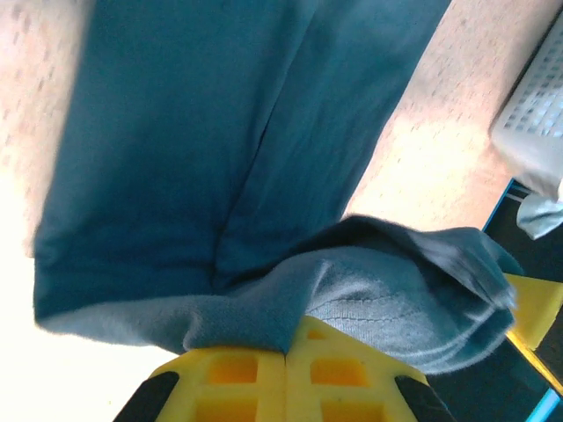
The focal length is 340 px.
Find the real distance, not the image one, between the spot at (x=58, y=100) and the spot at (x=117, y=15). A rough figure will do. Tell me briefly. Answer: Just about 4 centimetres.
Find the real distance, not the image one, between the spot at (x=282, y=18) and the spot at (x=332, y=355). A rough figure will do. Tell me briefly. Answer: Just about 18 centimetres.
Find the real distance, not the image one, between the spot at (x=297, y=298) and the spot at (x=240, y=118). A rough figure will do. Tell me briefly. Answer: Just about 13 centimetres.
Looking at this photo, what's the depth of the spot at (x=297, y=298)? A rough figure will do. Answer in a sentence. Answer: It's 9 centimetres away.
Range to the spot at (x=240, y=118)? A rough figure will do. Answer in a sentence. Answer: It's 19 centimetres away.
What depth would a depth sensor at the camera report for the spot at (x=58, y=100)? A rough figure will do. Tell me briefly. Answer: Looks like 14 centimetres.
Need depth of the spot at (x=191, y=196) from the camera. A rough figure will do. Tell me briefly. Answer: Maybe 20 centimetres.
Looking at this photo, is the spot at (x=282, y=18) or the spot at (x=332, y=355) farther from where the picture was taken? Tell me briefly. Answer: Looks like the spot at (x=282, y=18).
